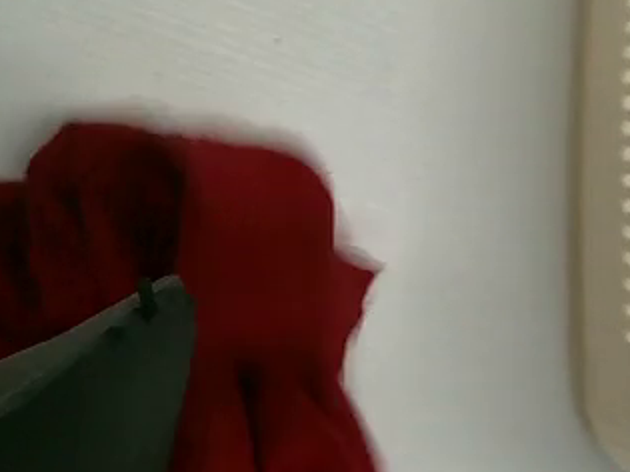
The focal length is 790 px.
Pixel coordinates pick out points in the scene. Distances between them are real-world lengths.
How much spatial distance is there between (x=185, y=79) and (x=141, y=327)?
0.534ft

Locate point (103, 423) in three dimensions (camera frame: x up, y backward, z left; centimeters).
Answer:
(-2.5, -11.5, 2.8)

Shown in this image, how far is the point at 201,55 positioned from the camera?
27.8cm

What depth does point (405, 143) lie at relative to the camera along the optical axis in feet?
1.008

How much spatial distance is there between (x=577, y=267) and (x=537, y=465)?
0.087 meters

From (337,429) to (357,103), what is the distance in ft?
0.392

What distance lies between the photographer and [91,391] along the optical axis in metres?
0.112

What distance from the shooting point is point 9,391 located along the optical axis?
3.89 inches

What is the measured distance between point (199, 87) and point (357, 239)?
80 millimetres

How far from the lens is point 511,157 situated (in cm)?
32.5

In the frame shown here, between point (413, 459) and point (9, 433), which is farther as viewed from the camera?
point (413, 459)

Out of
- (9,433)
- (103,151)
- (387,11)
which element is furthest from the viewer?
(387,11)

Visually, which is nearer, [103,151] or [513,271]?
[103,151]

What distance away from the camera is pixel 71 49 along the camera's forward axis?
0.262 metres

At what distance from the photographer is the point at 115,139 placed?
0.253 metres

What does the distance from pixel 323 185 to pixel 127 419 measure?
172 millimetres

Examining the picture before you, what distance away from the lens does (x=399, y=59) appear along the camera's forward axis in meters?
0.305

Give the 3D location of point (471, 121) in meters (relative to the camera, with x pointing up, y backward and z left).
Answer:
(0.047, -0.318, -0.064)

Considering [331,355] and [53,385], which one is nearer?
[53,385]

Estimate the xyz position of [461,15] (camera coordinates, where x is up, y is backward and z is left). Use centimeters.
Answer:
(9.1, -31.4, -6.0)

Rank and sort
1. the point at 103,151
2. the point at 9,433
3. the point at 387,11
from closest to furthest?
the point at 9,433 → the point at 103,151 → the point at 387,11

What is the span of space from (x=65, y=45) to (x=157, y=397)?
16.3 cm

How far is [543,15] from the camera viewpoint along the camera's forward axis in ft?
1.080
